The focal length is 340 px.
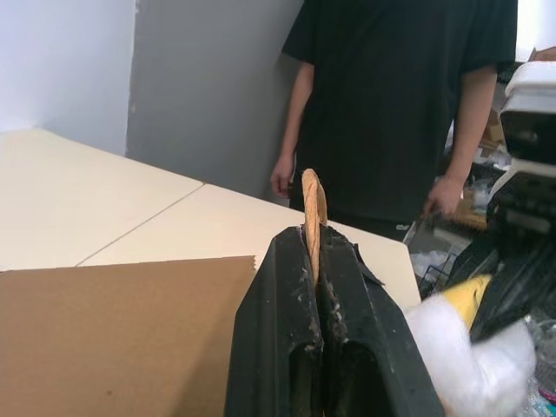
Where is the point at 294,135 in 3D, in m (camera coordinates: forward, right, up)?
(0.893, 0.046, 0.193)

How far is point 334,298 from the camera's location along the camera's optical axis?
63 millimetres

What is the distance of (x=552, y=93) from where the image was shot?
0.135m

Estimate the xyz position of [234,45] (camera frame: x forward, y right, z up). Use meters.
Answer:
(0.865, -0.108, 0.419)

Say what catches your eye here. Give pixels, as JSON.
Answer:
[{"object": "person", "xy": [390, 105]}]

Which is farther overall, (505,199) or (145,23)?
(145,23)

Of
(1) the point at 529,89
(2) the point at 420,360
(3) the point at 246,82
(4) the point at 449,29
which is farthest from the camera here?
(3) the point at 246,82

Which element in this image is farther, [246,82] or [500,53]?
[246,82]

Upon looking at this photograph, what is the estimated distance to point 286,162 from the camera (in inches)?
35.70

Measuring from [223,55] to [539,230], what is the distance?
34.06 inches

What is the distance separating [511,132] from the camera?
0.505 feet

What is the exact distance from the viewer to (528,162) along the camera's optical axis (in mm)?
158

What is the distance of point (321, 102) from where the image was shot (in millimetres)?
835

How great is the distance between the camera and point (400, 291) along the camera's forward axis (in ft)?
1.559

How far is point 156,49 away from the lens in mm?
868

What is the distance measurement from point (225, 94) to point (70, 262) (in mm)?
657

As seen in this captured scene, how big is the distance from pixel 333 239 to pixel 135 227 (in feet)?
1.421

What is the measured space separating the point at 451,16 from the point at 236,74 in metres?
0.506
